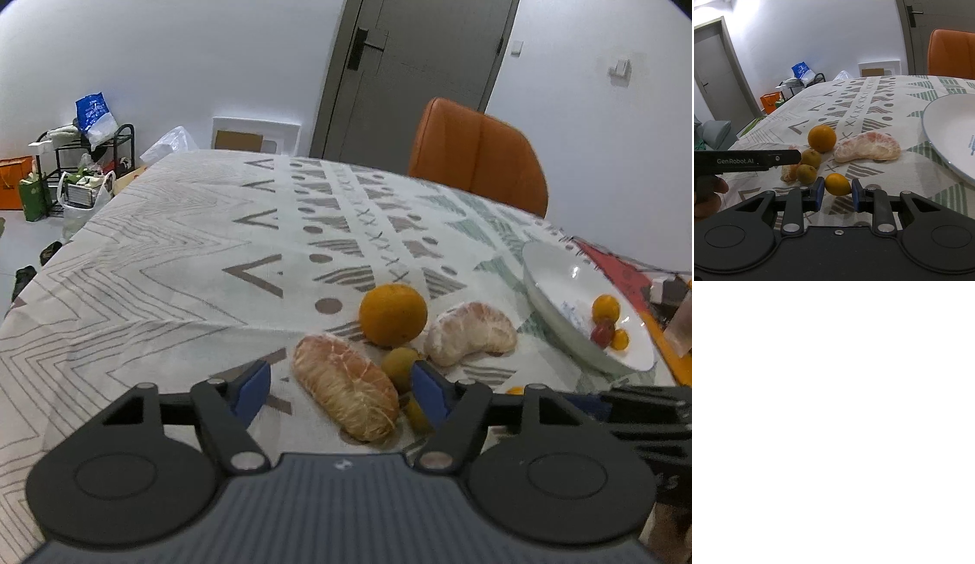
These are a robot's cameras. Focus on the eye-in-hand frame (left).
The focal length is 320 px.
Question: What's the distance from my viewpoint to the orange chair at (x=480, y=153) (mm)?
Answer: 745 mm.

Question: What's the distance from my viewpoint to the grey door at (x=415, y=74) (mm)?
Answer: 1354 mm.

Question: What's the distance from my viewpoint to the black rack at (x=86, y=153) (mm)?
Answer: 1176 mm.

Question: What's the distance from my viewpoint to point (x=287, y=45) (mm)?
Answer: 1205 mm.

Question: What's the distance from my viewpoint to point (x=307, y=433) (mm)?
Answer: 146 mm.

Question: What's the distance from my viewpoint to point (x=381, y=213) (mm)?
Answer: 348 mm.

